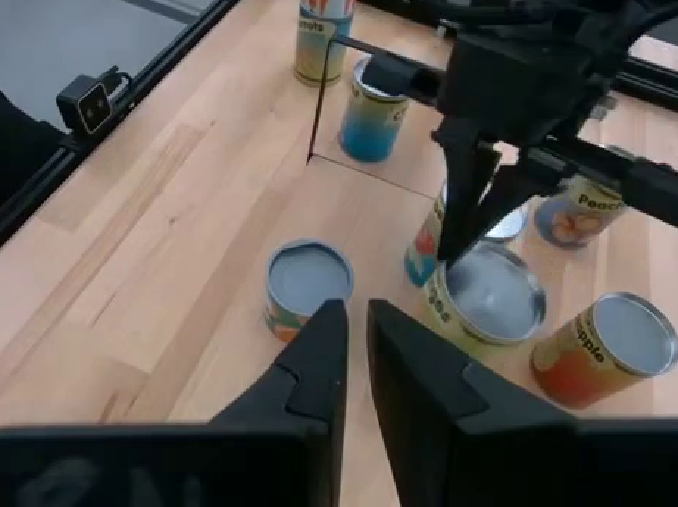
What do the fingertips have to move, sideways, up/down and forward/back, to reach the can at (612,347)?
right by 0.212 m, down by 0.142 m, forward by 0.208 m
